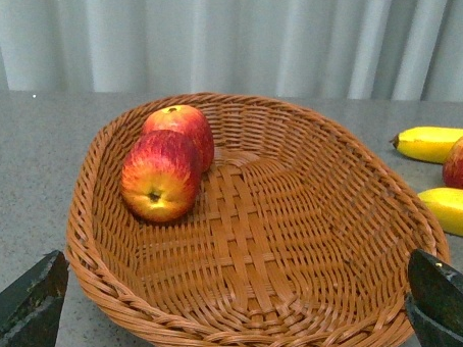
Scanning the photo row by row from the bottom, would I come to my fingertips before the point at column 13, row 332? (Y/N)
N.

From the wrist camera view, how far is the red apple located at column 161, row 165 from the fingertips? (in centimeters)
21.4 cm.

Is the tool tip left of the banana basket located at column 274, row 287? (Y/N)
Y.

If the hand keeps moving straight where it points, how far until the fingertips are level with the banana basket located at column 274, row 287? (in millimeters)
128 mm.

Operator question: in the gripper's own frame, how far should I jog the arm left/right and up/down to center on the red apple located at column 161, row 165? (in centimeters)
Left 3.4 cm / down 8.3 cm.

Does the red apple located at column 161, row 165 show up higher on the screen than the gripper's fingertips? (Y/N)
Y.

